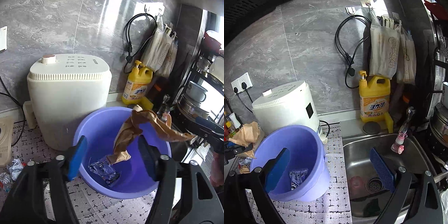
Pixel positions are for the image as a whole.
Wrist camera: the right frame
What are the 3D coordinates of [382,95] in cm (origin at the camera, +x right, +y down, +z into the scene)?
(19.7, -7.4, 42.0)

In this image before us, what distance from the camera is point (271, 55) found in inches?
14.60

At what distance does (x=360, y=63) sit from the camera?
1.386 ft

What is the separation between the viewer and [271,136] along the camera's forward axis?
0.253 metres

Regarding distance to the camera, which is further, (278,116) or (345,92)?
(345,92)

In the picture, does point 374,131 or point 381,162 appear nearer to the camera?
point 381,162

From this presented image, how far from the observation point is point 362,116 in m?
0.484

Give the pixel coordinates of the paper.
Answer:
(246, 132)

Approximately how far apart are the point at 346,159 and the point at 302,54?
0.493 meters

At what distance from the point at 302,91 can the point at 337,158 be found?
264mm

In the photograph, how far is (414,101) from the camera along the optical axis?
38.8cm

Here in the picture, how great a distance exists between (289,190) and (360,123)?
16.78 inches

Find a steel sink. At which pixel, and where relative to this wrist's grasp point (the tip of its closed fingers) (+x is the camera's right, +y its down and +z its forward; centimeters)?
(363,160), offset (14.2, 19.1, 33.7)

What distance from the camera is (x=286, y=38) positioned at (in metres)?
0.342

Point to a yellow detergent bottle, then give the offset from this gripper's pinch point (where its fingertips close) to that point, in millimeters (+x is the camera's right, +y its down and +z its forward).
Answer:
(374, 99), offset (171, -96, 303)

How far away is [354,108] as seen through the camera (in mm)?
542

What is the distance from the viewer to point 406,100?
430 mm

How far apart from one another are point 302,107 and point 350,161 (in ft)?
1.043

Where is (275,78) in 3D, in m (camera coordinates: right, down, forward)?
(-0.288, -0.166, 0.431)

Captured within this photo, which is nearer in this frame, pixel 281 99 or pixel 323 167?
pixel 323 167
